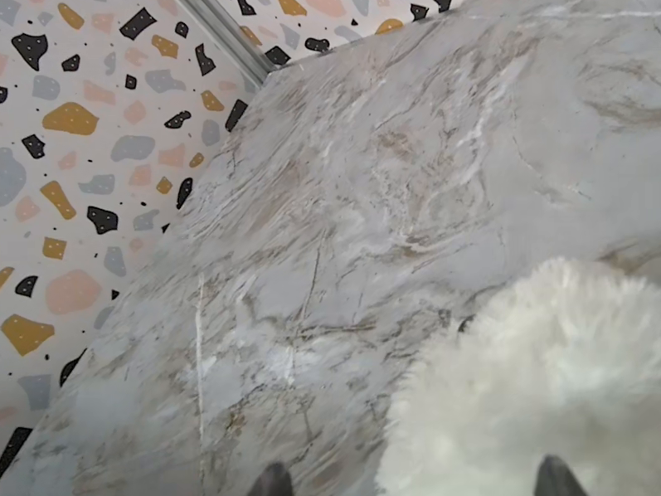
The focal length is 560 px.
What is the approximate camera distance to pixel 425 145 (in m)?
0.508

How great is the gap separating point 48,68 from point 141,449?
0.481 meters

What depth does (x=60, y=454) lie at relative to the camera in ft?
2.047

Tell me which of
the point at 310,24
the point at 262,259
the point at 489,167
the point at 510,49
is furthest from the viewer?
the point at 310,24

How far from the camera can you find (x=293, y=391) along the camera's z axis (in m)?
0.447

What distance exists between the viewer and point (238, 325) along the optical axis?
0.546 metres

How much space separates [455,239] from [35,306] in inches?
22.32

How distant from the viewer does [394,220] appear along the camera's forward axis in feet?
1.564

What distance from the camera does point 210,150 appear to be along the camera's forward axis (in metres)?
0.898

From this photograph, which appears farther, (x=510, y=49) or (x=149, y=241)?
(x=149, y=241)

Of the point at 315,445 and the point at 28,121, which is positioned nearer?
the point at 315,445

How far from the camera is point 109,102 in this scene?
2.641 feet

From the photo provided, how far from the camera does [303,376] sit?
447 mm

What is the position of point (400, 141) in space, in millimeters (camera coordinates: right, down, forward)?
(70, -99, 539)

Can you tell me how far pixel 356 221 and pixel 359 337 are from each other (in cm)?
11.9

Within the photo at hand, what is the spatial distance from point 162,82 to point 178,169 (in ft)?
0.400

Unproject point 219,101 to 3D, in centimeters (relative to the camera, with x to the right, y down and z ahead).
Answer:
(-17.1, -22.1, 90.3)

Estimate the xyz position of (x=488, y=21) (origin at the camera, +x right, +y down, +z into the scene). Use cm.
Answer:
(16.8, -22.5, 55.6)

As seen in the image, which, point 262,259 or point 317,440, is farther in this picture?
point 262,259

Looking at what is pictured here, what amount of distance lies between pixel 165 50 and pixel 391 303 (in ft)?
1.965

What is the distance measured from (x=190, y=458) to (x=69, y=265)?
0.393m

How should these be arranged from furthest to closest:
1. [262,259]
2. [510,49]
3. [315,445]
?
[262,259]
[510,49]
[315,445]

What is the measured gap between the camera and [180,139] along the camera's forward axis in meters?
0.867
